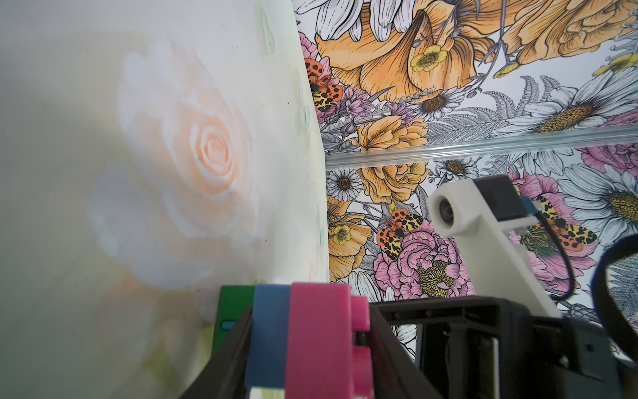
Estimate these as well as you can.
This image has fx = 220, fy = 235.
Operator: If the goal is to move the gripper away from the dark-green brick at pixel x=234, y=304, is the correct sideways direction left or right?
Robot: right
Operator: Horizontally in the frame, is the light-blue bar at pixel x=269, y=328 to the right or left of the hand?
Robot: left
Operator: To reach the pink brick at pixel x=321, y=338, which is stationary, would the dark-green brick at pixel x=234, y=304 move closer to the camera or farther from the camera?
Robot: closer
